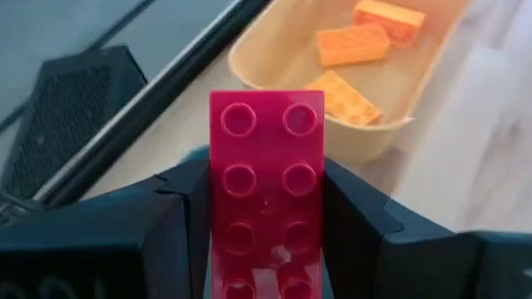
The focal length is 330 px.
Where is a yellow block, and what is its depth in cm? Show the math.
Pixel: (401, 20)
Edges: (354, 13), (418, 31)
Apparent size = √((418 - 354)² + (31 - 13)²) = 66 px
Actual size ≈ 6.4 cm
Depth = focal length × actual size / apparent size = 330 × 6.4 / 66 = 32.0 cm
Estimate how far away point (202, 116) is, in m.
0.341
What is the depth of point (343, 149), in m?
0.251
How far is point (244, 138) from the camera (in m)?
0.090
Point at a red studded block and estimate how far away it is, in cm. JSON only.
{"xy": [266, 122], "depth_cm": 9.0}
